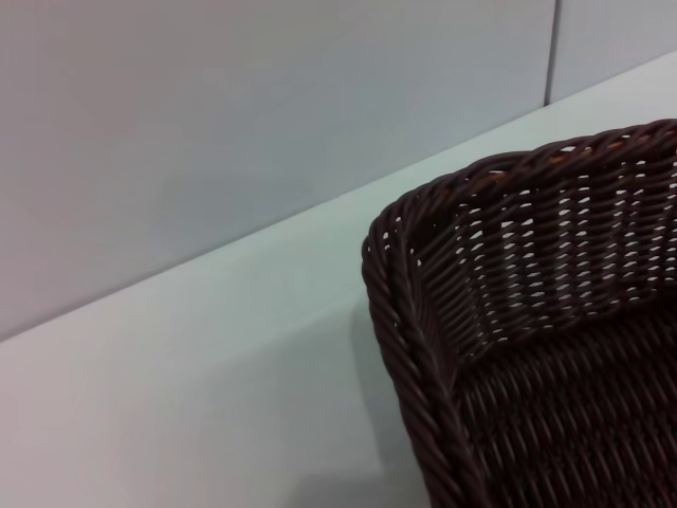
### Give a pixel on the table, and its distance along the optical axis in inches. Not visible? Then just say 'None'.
(211, 372), 16.7 in

